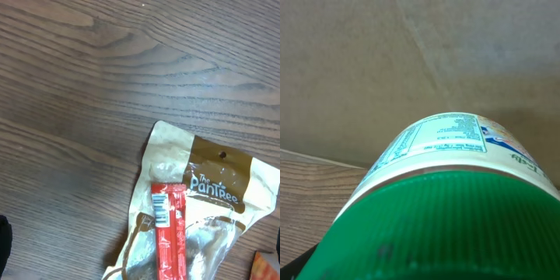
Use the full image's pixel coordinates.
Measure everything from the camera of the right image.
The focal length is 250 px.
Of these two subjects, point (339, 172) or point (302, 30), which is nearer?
point (302, 30)

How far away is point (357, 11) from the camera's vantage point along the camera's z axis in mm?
147

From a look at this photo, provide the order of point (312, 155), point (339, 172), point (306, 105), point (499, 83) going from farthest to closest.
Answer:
point (312, 155)
point (339, 172)
point (306, 105)
point (499, 83)

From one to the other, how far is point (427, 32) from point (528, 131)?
9.1cm

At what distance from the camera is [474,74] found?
146mm

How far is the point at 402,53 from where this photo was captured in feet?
0.516

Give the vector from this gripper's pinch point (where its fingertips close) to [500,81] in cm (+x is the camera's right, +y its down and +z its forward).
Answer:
(3.2, -6.8, 4.9)

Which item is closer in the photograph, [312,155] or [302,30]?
[302,30]

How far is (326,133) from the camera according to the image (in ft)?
1.075

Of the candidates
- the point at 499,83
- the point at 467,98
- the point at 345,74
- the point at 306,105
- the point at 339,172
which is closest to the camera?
the point at 499,83

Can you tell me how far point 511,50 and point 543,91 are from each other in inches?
1.24

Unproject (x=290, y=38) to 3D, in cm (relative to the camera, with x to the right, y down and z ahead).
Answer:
(-9.1, -7.3, 19.6)

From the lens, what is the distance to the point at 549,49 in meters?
0.114

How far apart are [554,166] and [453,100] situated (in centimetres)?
9.4

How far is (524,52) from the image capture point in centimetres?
12.1

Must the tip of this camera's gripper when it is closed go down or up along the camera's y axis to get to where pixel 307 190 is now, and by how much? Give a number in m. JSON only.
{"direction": "down", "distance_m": 0.030}

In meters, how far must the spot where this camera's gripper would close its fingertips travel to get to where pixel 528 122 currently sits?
0.096

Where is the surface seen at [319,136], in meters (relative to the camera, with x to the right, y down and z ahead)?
(-0.128, -0.005, 0.352)

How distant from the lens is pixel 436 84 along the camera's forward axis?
16.6cm

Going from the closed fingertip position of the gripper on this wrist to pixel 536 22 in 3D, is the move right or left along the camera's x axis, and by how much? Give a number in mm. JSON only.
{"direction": "right", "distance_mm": 38}

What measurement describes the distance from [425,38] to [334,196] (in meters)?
0.240

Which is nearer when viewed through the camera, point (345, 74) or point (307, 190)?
point (345, 74)

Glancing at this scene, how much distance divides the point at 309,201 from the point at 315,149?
3.91 inches

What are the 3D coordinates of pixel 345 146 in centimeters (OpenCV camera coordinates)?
(-9.2, 0.8, 33.5)

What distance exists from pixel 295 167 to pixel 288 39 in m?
0.240

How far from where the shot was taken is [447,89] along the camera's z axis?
16.6 cm

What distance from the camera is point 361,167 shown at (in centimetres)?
37.0
